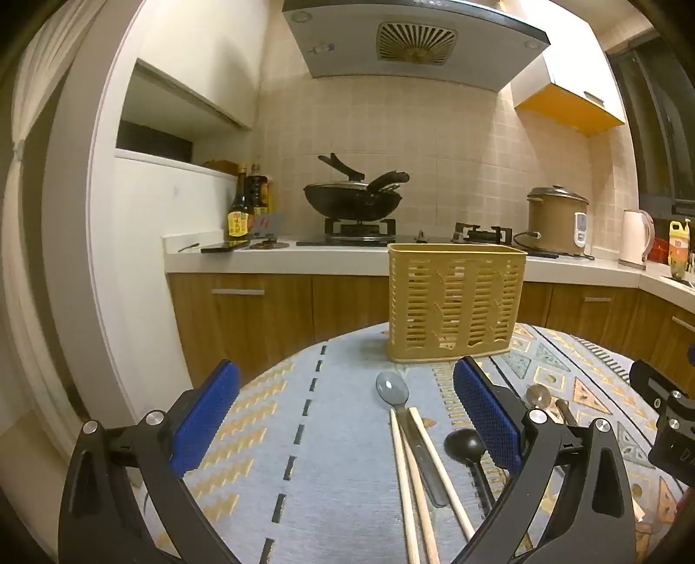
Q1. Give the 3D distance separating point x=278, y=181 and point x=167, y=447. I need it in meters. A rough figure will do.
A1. 1.17 meters

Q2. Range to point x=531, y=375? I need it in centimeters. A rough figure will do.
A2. The depth is 27 centimeters.

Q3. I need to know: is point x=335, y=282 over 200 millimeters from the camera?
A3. Yes

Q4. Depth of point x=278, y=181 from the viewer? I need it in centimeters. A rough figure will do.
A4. Roughly 108 centimeters from the viewpoint.

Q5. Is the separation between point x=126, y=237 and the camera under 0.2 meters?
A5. No

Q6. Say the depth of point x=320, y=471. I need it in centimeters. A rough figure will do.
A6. 17 centimeters from the camera.

